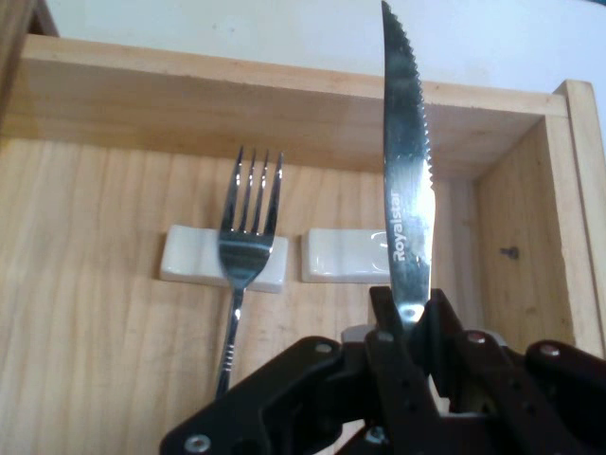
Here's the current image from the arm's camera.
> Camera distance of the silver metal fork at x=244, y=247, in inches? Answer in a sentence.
The silver metal fork at x=244, y=247 lies at roughly 13.2 inches from the camera.
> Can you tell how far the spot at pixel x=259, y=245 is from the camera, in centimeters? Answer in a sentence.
The spot at pixel x=259, y=245 is at a depth of 33.8 centimeters.
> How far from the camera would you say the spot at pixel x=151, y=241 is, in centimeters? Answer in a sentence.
Along the camera's viewing axis, the spot at pixel x=151, y=241 is 35.4 centimeters out.
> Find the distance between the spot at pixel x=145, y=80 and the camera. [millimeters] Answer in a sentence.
Relative to the camera, the spot at pixel x=145, y=80 sits at a depth of 313 millimeters.
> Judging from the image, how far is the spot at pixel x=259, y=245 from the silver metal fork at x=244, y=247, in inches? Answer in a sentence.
A string stretched from the spot at pixel x=259, y=245 to the silver metal fork at x=244, y=247 would measure 0.4 inches.
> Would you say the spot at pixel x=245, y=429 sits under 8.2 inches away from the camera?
yes
